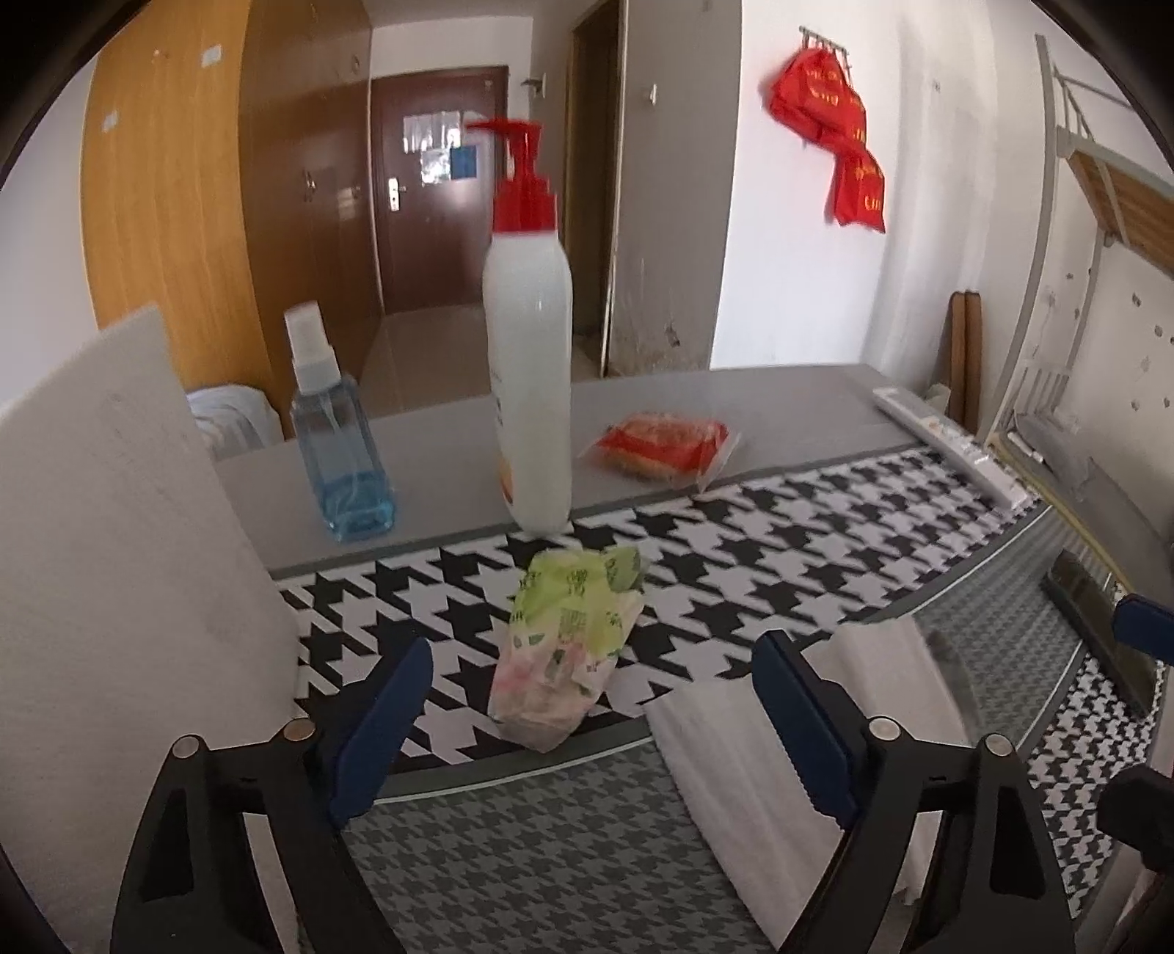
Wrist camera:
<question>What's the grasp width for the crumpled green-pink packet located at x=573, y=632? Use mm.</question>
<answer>42 millimetres</answer>
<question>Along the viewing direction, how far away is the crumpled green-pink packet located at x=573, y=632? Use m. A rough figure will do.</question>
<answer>0.16 metres</answer>
